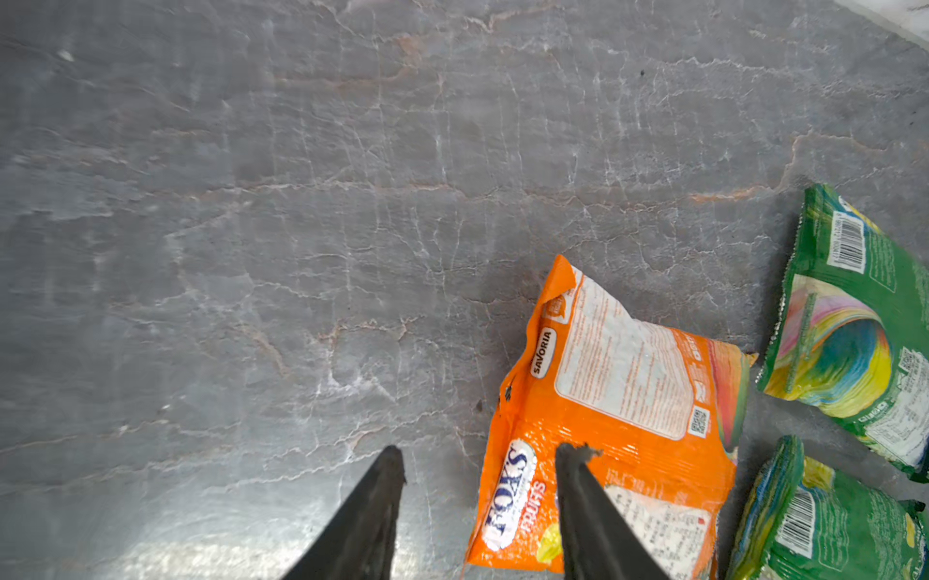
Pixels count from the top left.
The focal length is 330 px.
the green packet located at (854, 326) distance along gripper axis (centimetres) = 9
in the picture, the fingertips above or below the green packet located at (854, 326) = below
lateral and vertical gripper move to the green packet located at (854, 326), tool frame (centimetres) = 22 right, then 2 down
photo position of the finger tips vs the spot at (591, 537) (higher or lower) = higher
